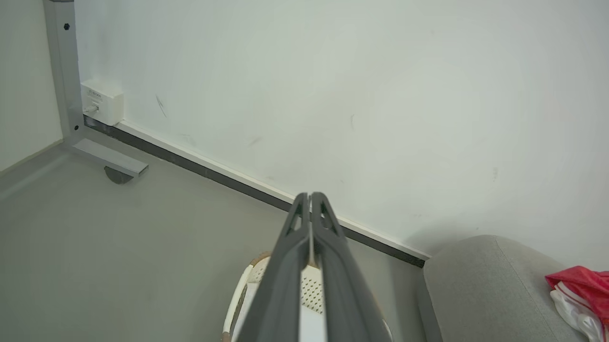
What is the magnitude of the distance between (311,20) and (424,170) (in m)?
0.47

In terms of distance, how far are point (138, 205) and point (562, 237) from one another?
4.239ft

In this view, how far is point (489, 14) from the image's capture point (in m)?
0.43

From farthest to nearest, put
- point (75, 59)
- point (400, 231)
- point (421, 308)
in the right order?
point (400, 231)
point (421, 308)
point (75, 59)

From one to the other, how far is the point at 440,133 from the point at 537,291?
1.310ft

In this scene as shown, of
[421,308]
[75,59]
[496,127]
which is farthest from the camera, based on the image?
[421,308]

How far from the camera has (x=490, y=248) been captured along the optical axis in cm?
56.9

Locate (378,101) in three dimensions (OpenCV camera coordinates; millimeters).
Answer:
(175, -191, 552)

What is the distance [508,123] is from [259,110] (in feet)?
2.02

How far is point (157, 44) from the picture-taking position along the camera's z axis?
0.53m

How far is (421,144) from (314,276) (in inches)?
16.84

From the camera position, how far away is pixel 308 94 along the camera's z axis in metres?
0.56

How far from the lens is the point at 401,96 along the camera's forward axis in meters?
0.54

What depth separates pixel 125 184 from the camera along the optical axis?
598mm

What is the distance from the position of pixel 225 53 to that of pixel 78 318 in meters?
0.59

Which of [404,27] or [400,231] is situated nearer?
[404,27]

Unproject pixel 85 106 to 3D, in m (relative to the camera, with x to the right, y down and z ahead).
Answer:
(-0.575, -0.198, 0.583)

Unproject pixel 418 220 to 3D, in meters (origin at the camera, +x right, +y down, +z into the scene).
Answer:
(0.373, 0.129, 0.756)

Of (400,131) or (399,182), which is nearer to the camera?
(400,131)

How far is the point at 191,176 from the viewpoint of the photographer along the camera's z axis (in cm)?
71.0

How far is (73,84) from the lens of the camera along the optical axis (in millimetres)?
456

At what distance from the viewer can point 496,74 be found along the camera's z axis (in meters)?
0.49

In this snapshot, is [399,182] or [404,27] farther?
[399,182]
